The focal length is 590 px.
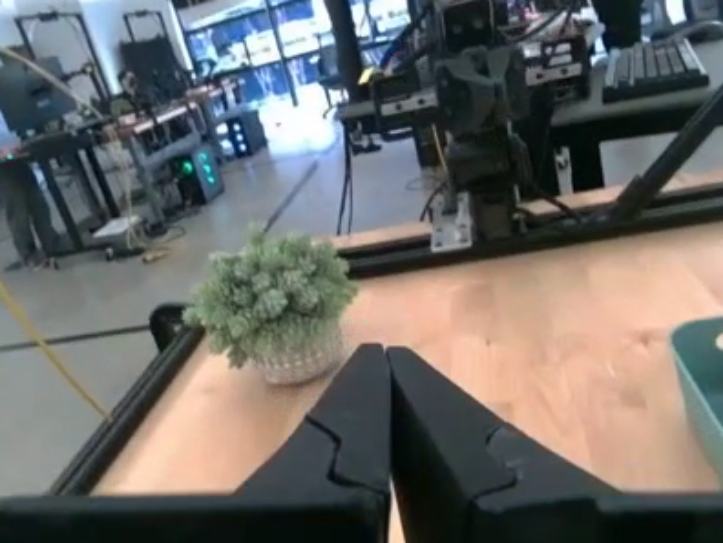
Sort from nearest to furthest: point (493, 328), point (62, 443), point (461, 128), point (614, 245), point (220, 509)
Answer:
point (220, 509)
point (461, 128)
point (493, 328)
point (614, 245)
point (62, 443)

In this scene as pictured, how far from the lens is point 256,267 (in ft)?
1.689

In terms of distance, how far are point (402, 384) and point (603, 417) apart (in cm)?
39.3

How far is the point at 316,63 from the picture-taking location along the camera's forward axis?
505.7 centimetres

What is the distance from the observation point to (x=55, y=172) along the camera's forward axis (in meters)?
4.444

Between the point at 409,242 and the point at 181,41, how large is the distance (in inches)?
197.71

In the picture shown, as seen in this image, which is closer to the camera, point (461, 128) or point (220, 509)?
point (220, 509)

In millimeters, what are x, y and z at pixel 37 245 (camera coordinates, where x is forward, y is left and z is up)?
(4622, 2607, 206)

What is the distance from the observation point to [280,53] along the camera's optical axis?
505.7cm

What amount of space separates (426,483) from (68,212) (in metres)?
4.948

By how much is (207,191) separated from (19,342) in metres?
2.261

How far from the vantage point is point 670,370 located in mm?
462

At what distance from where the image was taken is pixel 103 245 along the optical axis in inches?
175.39

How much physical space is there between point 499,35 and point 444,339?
0.281 metres

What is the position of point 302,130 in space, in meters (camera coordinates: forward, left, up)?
(5.422, 0.551, 1.292)

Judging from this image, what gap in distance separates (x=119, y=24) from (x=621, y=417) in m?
5.759

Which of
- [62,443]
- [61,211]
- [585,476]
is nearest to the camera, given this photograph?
[585,476]

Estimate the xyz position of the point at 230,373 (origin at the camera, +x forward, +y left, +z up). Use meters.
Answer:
(0.615, 0.138, -0.107)

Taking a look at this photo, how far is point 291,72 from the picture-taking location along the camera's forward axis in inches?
201.03

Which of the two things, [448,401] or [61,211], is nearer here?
[448,401]

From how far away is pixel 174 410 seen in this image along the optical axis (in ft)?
1.878

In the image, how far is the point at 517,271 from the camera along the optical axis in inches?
26.62

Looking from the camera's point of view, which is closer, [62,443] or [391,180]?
[62,443]
